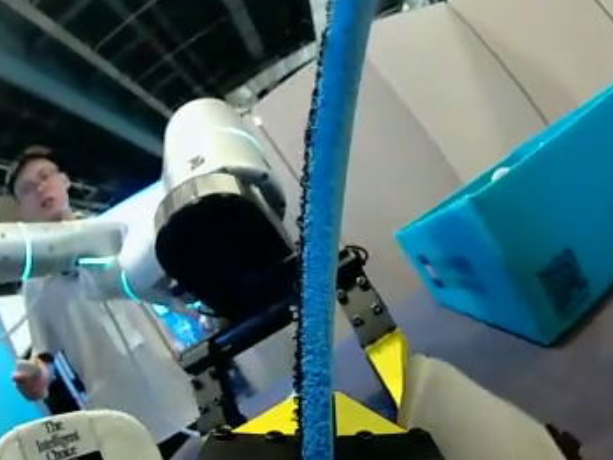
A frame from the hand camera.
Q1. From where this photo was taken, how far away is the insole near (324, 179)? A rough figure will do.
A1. 7 centimetres or so.

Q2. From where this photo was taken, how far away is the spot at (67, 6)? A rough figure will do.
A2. 308 centimetres or so.

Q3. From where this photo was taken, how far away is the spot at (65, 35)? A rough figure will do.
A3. 342 centimetres or so.

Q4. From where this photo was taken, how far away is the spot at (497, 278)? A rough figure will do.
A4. 28 centimetres or so.

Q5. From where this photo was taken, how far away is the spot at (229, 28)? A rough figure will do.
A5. 494 centimetres or so.

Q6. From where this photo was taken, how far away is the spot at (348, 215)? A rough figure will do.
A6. 187 centimetres or so.

